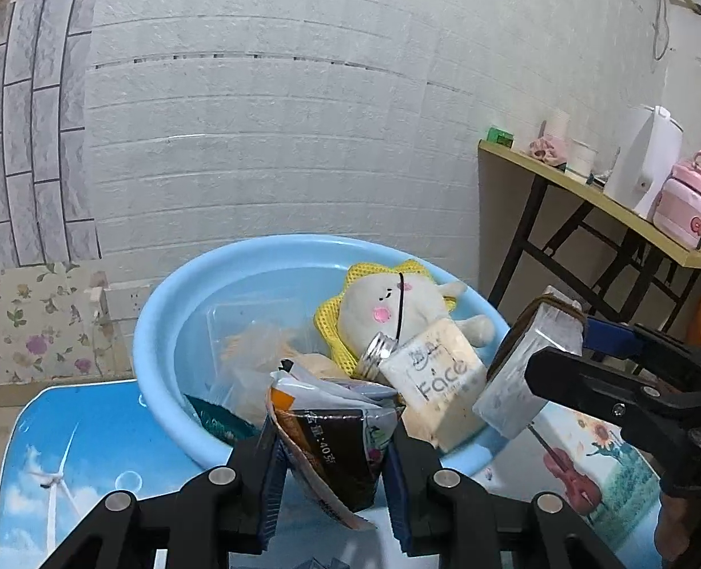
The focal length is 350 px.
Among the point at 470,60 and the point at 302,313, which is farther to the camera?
the point at 470,60

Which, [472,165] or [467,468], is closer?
[467,468]

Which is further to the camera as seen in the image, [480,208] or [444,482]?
[480,208]

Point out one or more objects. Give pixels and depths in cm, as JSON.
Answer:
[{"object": "white plush toy", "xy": [387, 308], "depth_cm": 23.8}, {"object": "light blue basin", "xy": [170, 331], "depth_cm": 20.8}, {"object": "side table", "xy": [587, 194], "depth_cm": 56.2}, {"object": "white brick wall", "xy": [273, 137], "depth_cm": 64.2}, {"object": "dark snack packet", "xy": [335, 445], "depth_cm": 9.2}]

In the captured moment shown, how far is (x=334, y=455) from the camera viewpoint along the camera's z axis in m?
0.093

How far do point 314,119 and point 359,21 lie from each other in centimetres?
23.5

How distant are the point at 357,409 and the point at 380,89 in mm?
728

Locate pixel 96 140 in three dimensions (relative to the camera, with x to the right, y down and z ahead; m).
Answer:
(-0.466, -0.286, 0.492)

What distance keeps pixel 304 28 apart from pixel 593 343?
0.679 metres

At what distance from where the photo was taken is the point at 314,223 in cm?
78.2

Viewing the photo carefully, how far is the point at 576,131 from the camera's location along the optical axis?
916 millimetres

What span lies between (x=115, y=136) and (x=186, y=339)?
535mm

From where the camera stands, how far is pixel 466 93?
73.0 cm

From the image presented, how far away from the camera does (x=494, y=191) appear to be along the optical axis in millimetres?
926

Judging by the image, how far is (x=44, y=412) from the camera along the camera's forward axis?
199mm

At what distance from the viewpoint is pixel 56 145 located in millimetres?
454

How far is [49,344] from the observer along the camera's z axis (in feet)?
2.090

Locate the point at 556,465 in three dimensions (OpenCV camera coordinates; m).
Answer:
(0.189, 0.156, 0.245)
